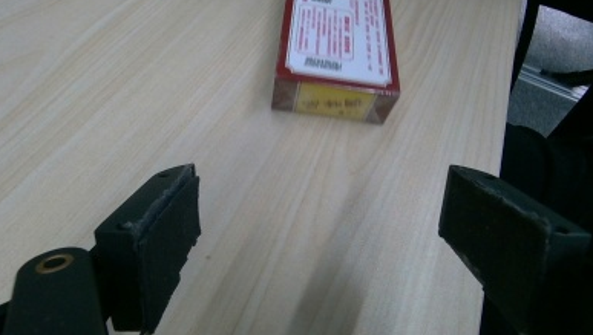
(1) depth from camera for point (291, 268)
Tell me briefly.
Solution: The estimated depth of point (291, 268) from the camera is 12.9 cm.
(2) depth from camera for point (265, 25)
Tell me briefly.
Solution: The estimated depth of point (265, 25) from the camera is 19.7 cm.
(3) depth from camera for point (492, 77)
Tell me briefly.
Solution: The estimated depth of point (492, 77) from the camera is 20.2 cm.
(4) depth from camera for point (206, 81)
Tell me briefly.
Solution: The estimated depth of point (206, 81) from the camera is 16.9 cm.
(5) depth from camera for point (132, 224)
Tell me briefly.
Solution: The estimated depth of point (132, 224) from the camera is 6.5 cm.
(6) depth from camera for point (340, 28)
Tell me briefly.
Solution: The estimated depth of point (340, 28) from the camera is 16.6 cm.
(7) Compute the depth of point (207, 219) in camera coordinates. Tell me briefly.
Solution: Point (207, 219) is at a depth of 13.4 cm.
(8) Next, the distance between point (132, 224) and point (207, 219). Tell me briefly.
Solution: The vector from point (132, 224) to point (207, 219) has a length of 7.0 cm.
